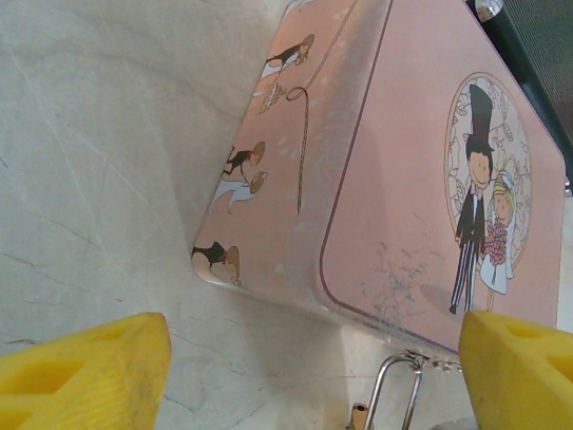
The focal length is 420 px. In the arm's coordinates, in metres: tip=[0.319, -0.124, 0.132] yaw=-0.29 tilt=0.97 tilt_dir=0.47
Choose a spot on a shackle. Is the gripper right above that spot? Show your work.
Shackle: at (400, 388)
Spot straight below the gripper: (115, 292)
Offset right in the image ≈ 0.204 m
Offset up in the image ≈ -0.087 m
Image right, in the arm's axes = (cos(yaw), sin(yaw)) = (cos(-0.29), sin(-0.29)) = (0.958, -0.286)
Image up, in the arm's axes = (-sin(yaw), cos(yaw)) = (0.286, 0.958)
Move = offset right × image right + offset up × image up = 0.204 × (0.958, -0.286) + (-0.087) × (0.286, 0.958) = (0.171, -0.142) m
New position = tip + move = (0.319, -0.124) + (0.171, -0.142) = (0.490, -0.266) m
Distance to move = √(0.171² + (-0.142)²) = 0.222 m
Lined up (within 0.02 m)? 0.222 ≥ 0.02, so no
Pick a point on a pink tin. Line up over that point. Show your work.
Pink tin: at (421, 166)
Spot straight below the gripper: (115, 292)
Offset right in the image ≈ 0.091 m
Offset up in the image ≈ 0.051 m
Image right, in the arm's axes = (cos(yaw), sin(yaw)) = (cos(-0.29), sin(-0.29)) = (0.958, -0.286)
Image up, in the arm's axes = (-sin(yaw), cos(yaw)) = (0.286, 0.958)
Move = offset right × image right + offset up × image up = 0.091 × (0.958, -0.286) + 0.051 × (0.286, 0.958) = (0.102, 0.023) m
New position = tip + move = (0.319, -0.124) + (0.102, 0.023) = (0.421, -0.101) m
Distance to move = √(0.102² + 0.023²) = 0.105 m
Already lined up (within 0.02 m)? 0.105 ≥ 0.02, so no
